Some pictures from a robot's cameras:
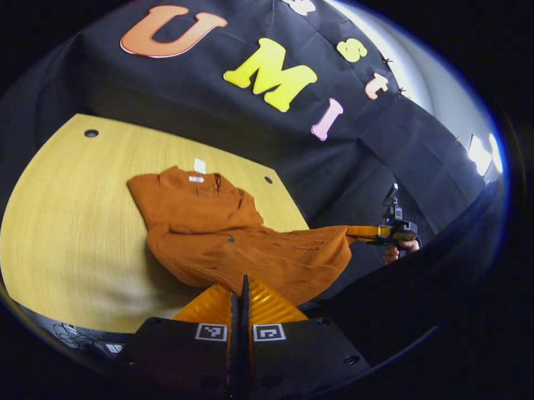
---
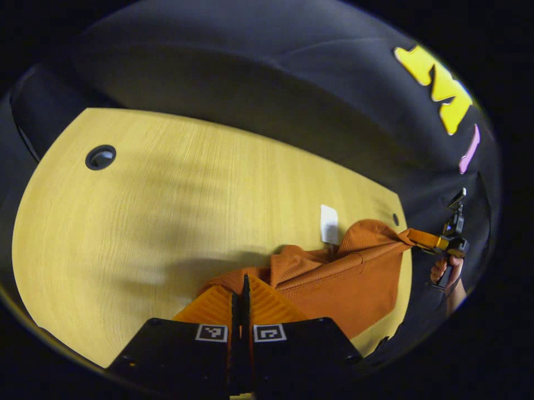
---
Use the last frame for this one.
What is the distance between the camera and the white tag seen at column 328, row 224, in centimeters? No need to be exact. Roughly 33 centimetres
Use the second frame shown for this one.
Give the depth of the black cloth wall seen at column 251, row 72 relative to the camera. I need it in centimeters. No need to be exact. Roughly 21 centimetres
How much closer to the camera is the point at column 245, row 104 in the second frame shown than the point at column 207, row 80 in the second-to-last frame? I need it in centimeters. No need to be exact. 21 centimetres
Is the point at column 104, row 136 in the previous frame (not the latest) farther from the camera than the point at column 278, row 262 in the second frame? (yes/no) Yes
